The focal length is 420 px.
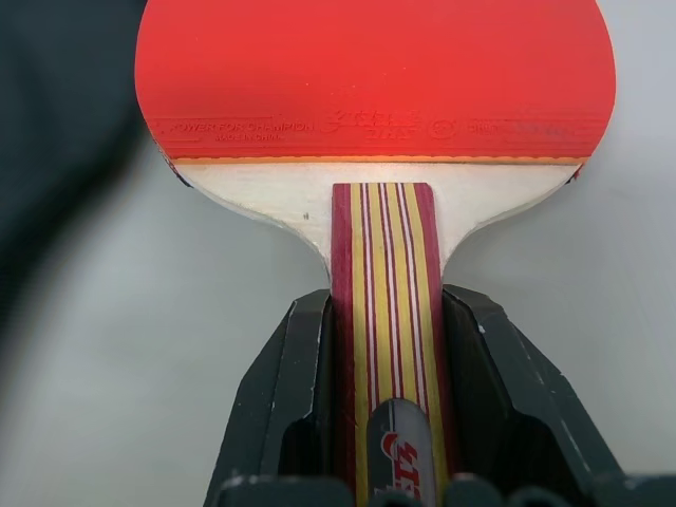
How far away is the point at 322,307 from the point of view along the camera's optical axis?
81 millimetres

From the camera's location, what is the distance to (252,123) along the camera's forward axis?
4.45 inches

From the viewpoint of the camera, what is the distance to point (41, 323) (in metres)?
0.121

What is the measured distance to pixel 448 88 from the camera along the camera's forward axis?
0.380ft

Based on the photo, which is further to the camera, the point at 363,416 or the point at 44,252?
the point at 44,252

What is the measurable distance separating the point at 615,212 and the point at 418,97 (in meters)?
0.073

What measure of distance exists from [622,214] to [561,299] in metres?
0.037

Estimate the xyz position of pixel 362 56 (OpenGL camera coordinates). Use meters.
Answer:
(0.008, 0.056, -0.117)

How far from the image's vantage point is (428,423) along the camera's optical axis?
0.075 metres

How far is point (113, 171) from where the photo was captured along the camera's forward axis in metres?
0.142

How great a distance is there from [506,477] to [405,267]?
0.044 m

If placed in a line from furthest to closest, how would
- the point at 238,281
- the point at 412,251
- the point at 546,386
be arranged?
the point at 238,281 > the point at 412,251 > the point at 546,386

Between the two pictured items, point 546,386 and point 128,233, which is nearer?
point 546,386

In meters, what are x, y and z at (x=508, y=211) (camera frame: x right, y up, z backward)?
(0.046, 0.011, -0.107)

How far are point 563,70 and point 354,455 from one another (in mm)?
116

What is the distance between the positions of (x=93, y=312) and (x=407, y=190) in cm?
9.7

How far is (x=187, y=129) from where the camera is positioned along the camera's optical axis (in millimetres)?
112

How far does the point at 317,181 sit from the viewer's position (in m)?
0.108

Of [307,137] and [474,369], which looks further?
[307,137]

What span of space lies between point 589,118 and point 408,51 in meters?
0.055

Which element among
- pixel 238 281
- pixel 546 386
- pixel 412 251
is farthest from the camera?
pixel 238 281

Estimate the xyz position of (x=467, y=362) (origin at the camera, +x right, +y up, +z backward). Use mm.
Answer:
(24, -19, -73)

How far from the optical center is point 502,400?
0.204ft
